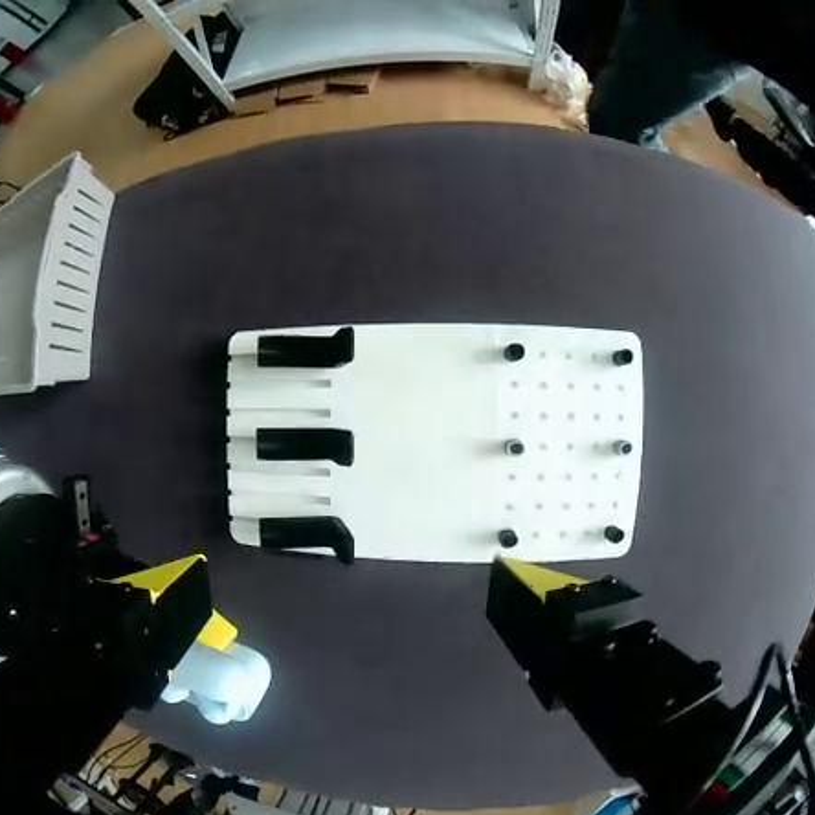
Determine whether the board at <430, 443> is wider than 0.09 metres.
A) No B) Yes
B
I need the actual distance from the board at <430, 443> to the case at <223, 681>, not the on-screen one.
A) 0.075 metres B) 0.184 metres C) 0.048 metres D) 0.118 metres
B
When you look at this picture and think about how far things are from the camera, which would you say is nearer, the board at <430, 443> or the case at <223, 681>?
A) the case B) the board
A
